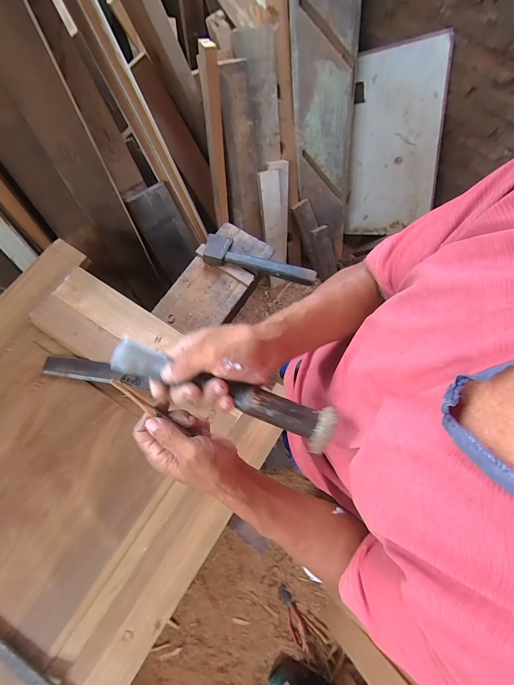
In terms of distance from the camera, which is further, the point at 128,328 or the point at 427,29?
the point at 427,29

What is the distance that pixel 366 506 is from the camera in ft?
0.973

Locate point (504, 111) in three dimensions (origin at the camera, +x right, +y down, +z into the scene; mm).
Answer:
(854, -795, 1068)

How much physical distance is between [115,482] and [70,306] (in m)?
0.458

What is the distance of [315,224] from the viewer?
1.388m

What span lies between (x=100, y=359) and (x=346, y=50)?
124.6cm

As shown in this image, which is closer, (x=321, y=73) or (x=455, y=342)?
(x=455, y=342)

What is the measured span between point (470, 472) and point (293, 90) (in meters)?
1.339

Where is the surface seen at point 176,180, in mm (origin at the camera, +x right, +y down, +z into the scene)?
(-272, -549, 1052)

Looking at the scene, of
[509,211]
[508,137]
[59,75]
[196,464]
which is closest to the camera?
[509,211]

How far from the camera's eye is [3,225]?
835 millimetres

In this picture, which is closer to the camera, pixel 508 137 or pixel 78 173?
pixel 78 173

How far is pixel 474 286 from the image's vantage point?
22.7 cm

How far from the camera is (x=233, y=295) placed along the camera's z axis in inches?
35.93

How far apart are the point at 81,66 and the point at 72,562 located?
44.81 inches

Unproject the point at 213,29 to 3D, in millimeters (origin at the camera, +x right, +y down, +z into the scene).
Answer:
(-147, -1050, 1039)

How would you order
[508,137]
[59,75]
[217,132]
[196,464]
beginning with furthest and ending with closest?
[508,137] > [217,132] > [59,75] > [196,464]

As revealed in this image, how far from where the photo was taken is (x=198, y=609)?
122.1 centimetres

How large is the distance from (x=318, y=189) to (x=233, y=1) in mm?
640

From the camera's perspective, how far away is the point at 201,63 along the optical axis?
0.856m

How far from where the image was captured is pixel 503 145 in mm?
1119

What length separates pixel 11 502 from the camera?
0.680m

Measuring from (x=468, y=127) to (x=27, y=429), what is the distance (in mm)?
1715
